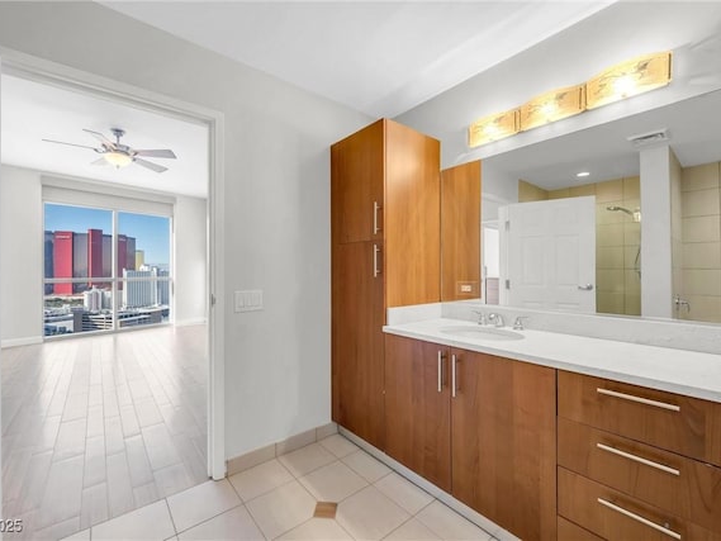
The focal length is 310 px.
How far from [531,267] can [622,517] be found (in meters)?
1.18

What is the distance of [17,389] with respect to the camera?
3.01 m

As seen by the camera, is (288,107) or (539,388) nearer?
(539,388)

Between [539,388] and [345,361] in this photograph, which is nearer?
[539,388]

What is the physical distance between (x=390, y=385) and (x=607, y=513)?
1053mm

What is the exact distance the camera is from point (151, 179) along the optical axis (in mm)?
5169

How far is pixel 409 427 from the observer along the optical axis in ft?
5.84

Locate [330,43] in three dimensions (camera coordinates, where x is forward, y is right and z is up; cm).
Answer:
(182, -18, 132)

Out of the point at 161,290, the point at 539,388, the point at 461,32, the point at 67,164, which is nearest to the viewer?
the point at 539,388

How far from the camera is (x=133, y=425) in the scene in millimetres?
2438

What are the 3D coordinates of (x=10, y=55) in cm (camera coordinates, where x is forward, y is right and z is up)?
(131, -149, 92)

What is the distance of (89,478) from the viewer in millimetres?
1797

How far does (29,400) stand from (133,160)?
2.71 m

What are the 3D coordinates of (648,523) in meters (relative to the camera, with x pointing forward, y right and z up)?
(1.00, 0.91, -0.80)

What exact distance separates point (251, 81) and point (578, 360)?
2.31 m

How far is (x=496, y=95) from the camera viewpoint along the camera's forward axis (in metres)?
2.02

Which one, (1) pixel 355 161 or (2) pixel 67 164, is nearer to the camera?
(1) pixel 355 161

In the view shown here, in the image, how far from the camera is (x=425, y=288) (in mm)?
2152

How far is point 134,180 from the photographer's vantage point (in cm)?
526

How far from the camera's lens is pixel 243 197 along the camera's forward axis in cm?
193

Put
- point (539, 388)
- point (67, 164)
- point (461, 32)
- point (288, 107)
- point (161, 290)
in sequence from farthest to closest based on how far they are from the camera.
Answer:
1. point (161, 290)
2. point (67, 164)
3. point (288, 107)
4. point (461, 32)
5. point (539, 388)

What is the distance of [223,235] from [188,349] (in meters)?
3.75

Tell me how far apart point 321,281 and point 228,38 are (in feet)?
5.16
